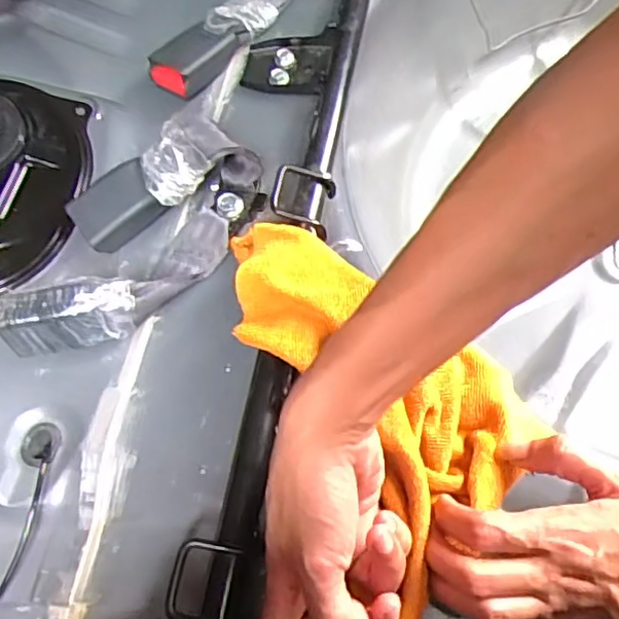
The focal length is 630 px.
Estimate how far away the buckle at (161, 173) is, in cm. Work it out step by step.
Edges: (101, 252), (236, 143)
Real size: about 14.0 cm
Apparent size = sqrt((236 - 101)^2 + (252 - 143)^2) = 174 px
Distance = focal length * real size / apparent size = 630 * 14.0 / 174 = 50.7 cm
